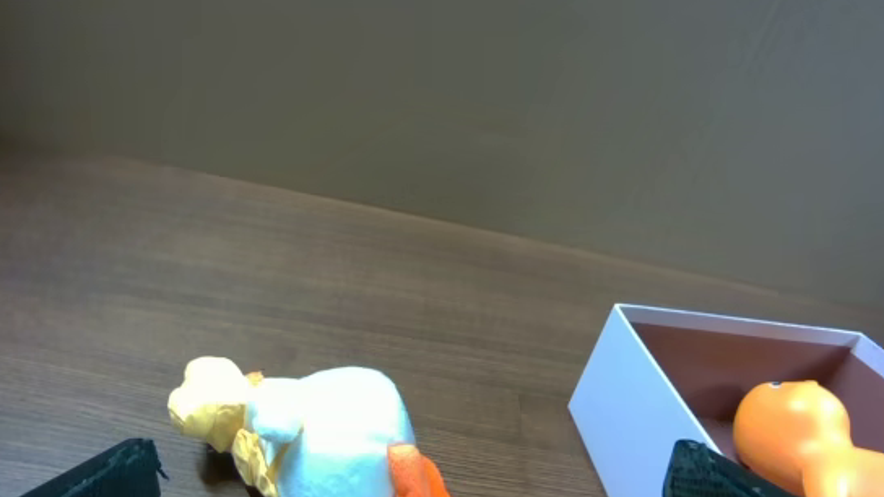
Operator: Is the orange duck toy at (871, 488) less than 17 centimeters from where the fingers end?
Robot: no
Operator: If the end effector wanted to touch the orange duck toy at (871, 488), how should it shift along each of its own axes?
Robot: right 24.7 centimeters, down 15.3 centimeters, forward 13.4 centimeters
